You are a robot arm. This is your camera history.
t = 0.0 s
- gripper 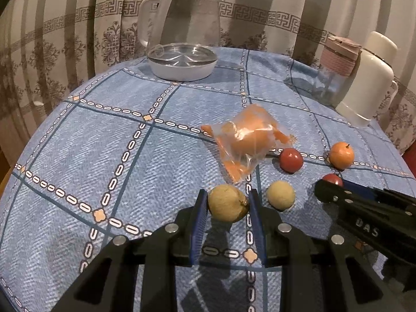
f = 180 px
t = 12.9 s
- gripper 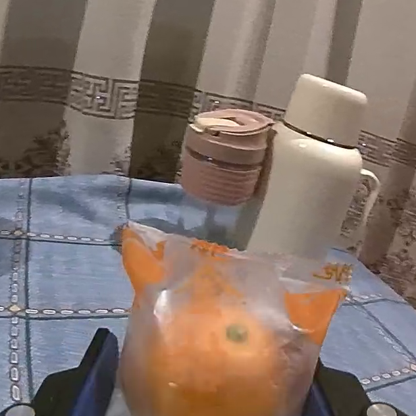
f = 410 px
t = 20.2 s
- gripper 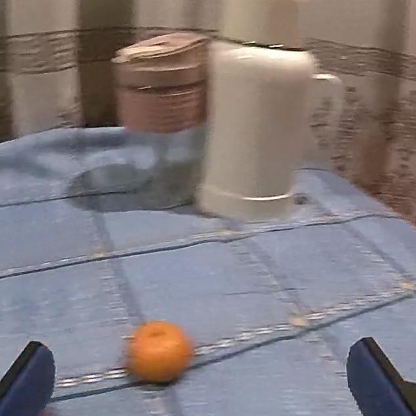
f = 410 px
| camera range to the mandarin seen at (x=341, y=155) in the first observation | 20.6 cm |
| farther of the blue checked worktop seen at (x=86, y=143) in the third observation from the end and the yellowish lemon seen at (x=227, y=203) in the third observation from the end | the blue checked worktop |
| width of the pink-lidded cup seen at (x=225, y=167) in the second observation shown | 8.7 cm |
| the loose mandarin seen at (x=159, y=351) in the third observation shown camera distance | 23.7 cm |
